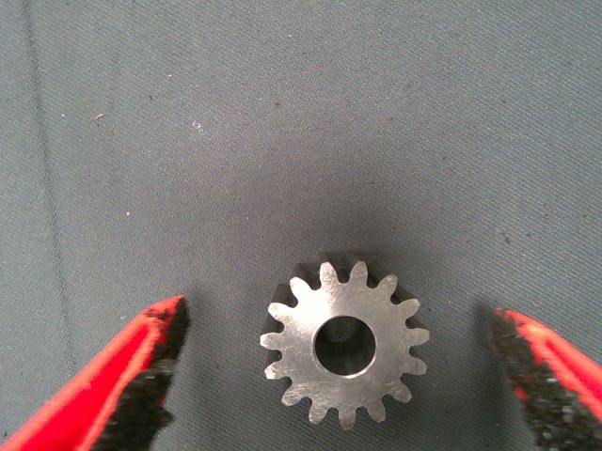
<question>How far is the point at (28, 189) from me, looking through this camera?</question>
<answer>0.116 m.</answer>
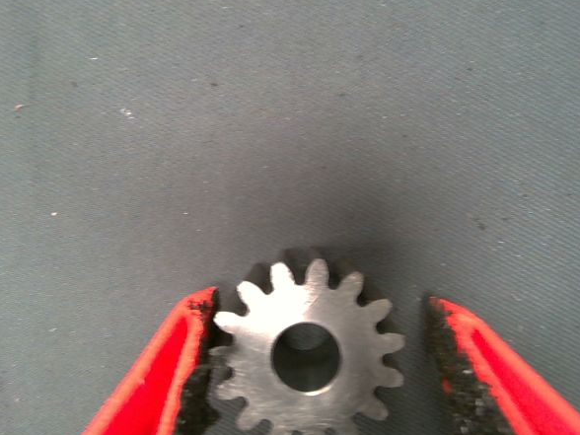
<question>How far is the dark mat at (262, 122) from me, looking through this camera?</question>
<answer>0.106 m.</answer>
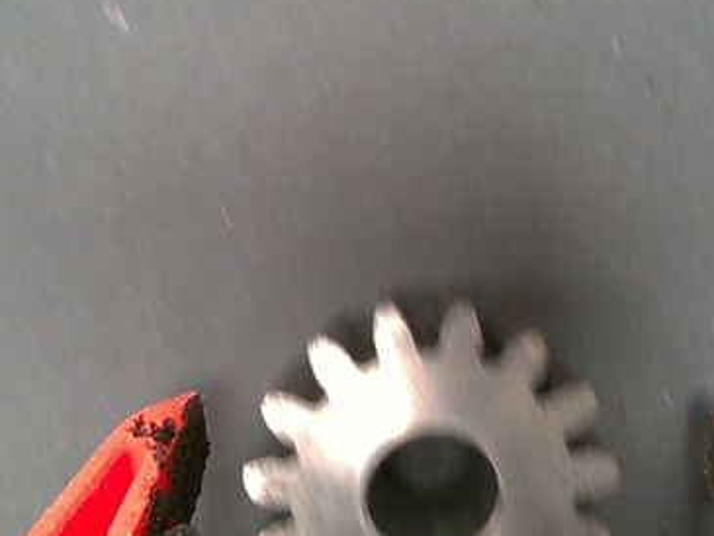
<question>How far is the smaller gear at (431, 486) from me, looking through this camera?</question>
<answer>0.110 m.</answer>
